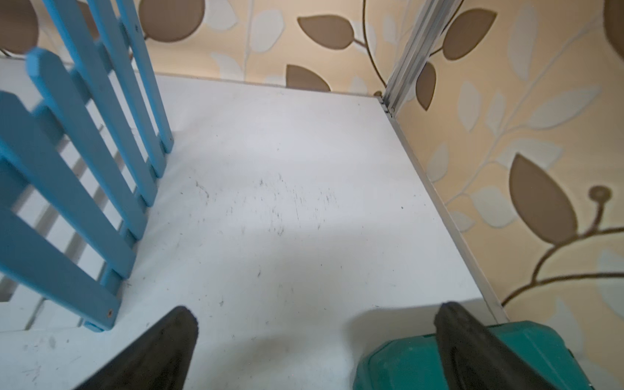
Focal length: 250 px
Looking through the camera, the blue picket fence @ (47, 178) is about 132mm away.
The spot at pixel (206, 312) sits 228mm from the camera.
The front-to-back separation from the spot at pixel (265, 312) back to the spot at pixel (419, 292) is 48mm.
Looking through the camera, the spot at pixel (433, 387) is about 186mm away.
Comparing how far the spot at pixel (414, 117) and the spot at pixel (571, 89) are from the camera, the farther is the spot at pixel (414, 117).
